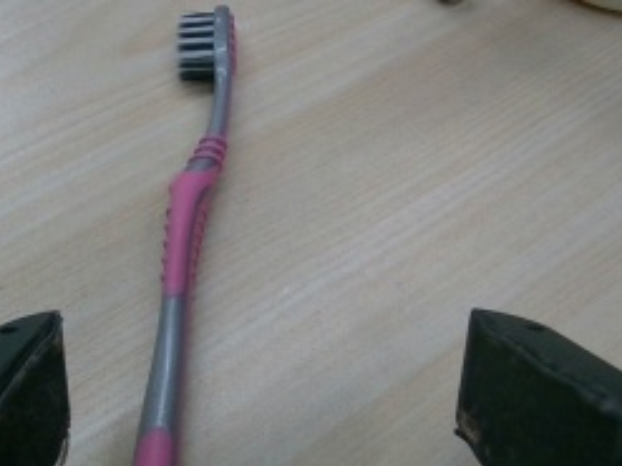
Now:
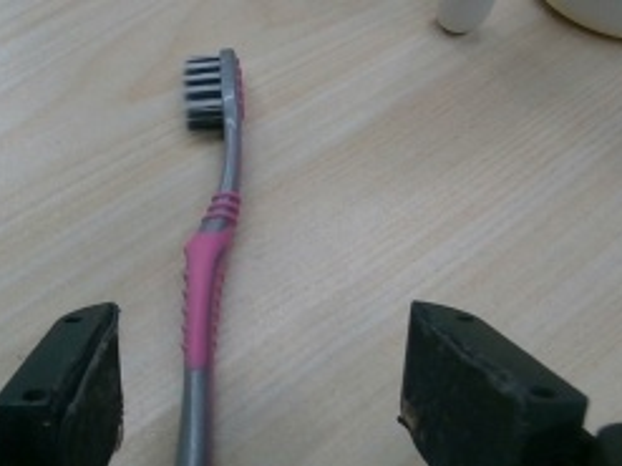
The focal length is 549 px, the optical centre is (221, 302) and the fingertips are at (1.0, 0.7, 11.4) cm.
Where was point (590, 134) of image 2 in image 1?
[579, 98]
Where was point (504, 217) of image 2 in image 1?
[490, 173]
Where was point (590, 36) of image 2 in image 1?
[583, 8]
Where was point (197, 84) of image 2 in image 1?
[191, 36]
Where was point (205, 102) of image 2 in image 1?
[197, 52]
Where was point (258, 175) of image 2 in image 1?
[247, 126]
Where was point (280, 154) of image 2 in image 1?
[270, 108]
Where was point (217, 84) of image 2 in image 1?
[210, 37]
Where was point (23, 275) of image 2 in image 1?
[10, 211]
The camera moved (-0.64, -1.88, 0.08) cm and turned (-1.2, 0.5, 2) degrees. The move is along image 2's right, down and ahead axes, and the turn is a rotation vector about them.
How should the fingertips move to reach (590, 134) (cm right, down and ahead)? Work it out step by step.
Same point in image 1: (579, 98)
Lens distortion: small
Without the rotation = (579, 98) rotated by (1.2, -0.5, -2) degrees = (568, 74)
Shift in y = 74 - 134 = -60 px
Pixels from centre = 74 - 302 = -228 px
Depth = (focal length · move down - pixels from centre · move ahead) / shift = (549 · (-1.88) - (-228) · 0.08) / (-60) = (-1032.12 - (-18.24)) / (-60) = -1013.88 / (-60) = 16.9 cm
Right of the camera = (x - centre x) · depth / focal length = (590 - 221) · 16.9 / 549 = 11.4 cm
Down from the camera = (y - centre y) · depth / focal length = (134 - 302) · 16.9 / 549 = -5.2 cm
From the fingertips = (right, down, depth) - fingertips = (11.4, -5.2, 16.9) - (1.0, 0.7, 11.4) = (10.4, -5.9, 5.5) cm
Between the fingers? no
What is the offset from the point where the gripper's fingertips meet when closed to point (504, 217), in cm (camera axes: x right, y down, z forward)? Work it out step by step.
Same point in image 1: (490, 173)
Lens distortion: small
Without the rotation = (490, 173) rotated by (1.2, -0.5, -2) degrees = (481, 152)
Shift in y = 152 - 217 = -65 px
Pixels from centre = 152 - 302 = -150 px
Depth = (focal length · move down - pixels from centre · move ahead) / shift = (549 · (-1.88) - (-150) · 0.08) / (-65) = (-1032.12 - (-12)) / (-65) = -1020.12 / (-65) = 15.7 cm
Right of the camera = (x - centre x) · depth / focal length = (504 - 221) · 15.7 / 549 = 8.1 cm
Down from the camera = (y - centre y) · depth / focal length = (217 - 302) · 15.7 / 549 = -2.4 cm
From the fingertips = (right, down, depth) - fingertips = (8.1, -2.4, 15.7) - (1.0, 0.7, 11.4) = (7.1, -3.1, 4.3) cm
Between the fingers? no
